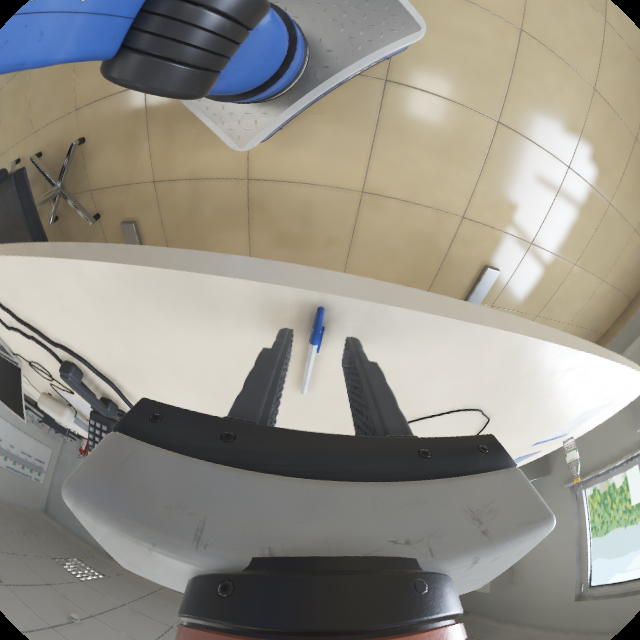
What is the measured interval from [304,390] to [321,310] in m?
0.135

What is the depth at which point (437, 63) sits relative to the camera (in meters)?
0.449

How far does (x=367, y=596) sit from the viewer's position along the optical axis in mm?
22

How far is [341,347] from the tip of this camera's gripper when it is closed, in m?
0.043

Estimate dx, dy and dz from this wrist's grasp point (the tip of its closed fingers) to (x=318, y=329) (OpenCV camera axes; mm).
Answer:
(0, -13, 6)

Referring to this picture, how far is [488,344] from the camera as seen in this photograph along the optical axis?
230mm

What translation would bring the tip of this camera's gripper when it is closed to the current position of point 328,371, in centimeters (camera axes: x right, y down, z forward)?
(1.1, 3.4, 7.0)

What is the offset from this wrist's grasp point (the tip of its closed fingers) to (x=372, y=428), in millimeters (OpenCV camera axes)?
(23, 23, -108)

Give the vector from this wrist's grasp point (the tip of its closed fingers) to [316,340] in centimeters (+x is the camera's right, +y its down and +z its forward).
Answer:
(-0.1, -0.4, 1.7)

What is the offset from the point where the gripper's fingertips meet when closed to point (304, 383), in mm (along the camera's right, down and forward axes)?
(-16, 50, 78)

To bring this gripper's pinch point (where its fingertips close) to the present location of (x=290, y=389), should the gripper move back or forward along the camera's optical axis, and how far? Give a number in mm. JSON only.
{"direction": "forward", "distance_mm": 107}

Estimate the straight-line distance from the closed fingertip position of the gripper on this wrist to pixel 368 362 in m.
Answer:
0.058

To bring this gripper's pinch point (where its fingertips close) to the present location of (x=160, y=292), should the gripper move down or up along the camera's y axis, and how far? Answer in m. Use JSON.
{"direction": "up", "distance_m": 0.046}

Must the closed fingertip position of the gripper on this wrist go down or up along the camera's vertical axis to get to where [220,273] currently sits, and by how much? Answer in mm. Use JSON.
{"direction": "up", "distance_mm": 57}

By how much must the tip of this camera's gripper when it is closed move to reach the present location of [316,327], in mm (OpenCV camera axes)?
(-1, -15, 4)

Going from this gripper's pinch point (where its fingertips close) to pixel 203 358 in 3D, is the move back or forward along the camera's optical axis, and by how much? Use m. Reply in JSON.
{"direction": "forward", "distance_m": 0.070}

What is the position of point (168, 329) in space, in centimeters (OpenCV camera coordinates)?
(-15.9, 1.0, 24.2)

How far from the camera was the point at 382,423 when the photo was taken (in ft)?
0.324
